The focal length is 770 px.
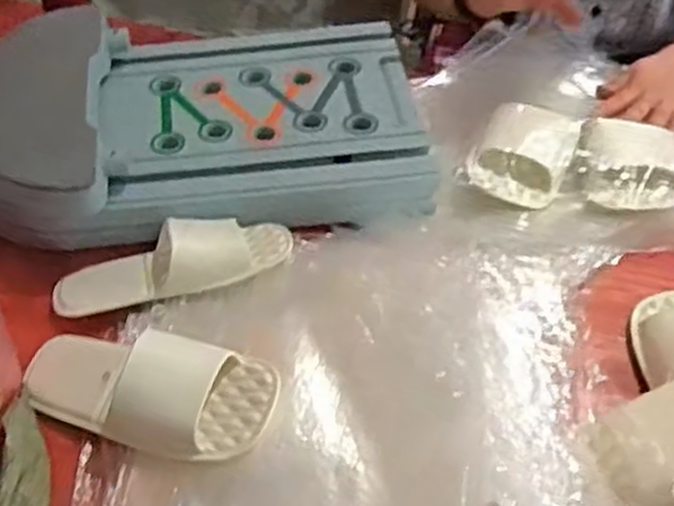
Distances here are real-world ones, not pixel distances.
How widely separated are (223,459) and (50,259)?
0.291 metres

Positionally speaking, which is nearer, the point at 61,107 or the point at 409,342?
the point at 409,342

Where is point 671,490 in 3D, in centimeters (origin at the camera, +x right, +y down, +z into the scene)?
(25.3, 18.5, 61.7)

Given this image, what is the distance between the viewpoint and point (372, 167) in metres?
0.859

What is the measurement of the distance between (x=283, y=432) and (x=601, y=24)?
2.515 ft

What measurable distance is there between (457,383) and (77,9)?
2.178ft

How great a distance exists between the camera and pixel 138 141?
82.8 centimetres

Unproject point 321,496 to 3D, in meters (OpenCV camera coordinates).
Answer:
(-0.012, 0.194, 0.600)

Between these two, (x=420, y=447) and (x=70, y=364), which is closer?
(x=420, y=447)

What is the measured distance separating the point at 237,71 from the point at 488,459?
0.560 m

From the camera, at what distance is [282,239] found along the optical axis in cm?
77.8

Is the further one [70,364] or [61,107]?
[61,107]

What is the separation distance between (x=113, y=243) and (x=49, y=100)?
0.274 m

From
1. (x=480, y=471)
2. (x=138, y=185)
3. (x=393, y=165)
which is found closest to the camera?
(x=480, y=471)

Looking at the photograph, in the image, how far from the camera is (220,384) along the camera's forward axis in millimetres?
651

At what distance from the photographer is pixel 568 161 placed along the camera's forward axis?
86.5cm

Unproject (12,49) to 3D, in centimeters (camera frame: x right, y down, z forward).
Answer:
(-36.8, -22.9, 87.4)

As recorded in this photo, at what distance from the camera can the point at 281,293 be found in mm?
733

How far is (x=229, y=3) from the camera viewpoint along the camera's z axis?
2.154 m

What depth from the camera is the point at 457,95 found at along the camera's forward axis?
97.6 centimetres

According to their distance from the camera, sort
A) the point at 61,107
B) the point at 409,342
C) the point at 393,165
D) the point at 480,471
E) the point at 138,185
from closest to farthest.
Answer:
1. the point at 480,471
2. the point at 409,342
3. the point at 138,185
4. the point at 393,165
5. the point at 61,107

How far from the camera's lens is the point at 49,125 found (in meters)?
0.956

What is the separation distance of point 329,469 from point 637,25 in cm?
78.7
